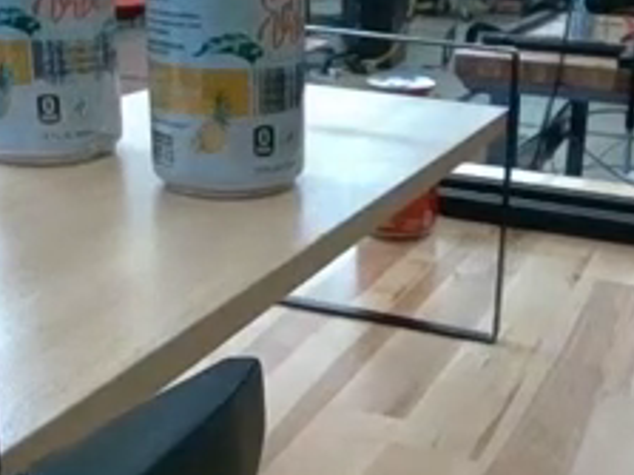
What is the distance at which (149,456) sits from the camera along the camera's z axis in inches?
3.19

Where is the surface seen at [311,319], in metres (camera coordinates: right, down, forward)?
(-0.002, 0.053, 0.604)

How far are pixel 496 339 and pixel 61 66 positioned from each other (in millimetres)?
315

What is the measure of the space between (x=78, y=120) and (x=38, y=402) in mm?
198

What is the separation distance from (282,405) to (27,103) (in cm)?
20.9

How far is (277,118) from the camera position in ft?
1.139

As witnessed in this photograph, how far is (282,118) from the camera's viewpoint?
34.8 centimetres

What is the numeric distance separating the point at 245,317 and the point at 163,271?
3.0 cm

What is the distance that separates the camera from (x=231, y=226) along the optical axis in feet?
1.058

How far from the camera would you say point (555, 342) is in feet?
1.852

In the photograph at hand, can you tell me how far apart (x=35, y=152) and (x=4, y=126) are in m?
0.015

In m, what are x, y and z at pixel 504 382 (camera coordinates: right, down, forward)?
(0.108, 0.083, 0.517)

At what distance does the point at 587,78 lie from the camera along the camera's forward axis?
1.693m

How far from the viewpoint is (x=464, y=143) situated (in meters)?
0.447

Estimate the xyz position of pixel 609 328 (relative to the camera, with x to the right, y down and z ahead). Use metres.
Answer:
(0.191, 0.060, 0.581)

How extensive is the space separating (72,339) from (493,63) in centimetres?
159.6

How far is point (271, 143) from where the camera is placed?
13.73 inches

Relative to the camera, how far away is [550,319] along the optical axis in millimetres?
597
